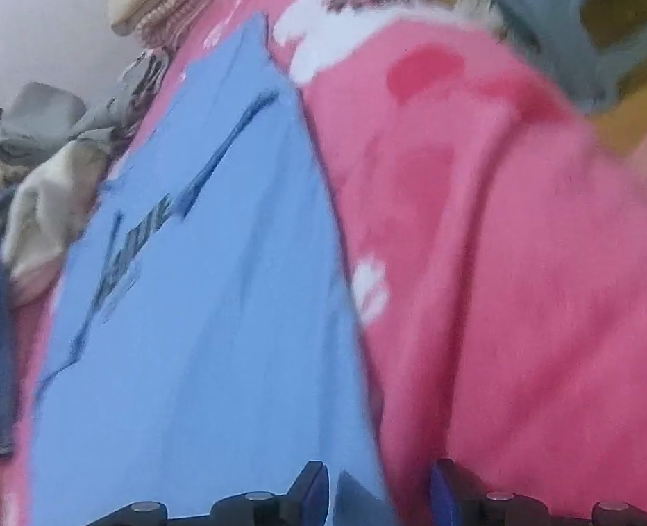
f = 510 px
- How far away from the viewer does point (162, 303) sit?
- Looks like 34.9 cm.
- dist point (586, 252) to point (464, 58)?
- I'd say 14.7 cm.
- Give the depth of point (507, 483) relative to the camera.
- I'd say 13.0 cm.
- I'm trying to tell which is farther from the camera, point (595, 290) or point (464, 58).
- The more distant is point (464, 58).
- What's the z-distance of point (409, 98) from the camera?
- I'd say 24.8 cm.
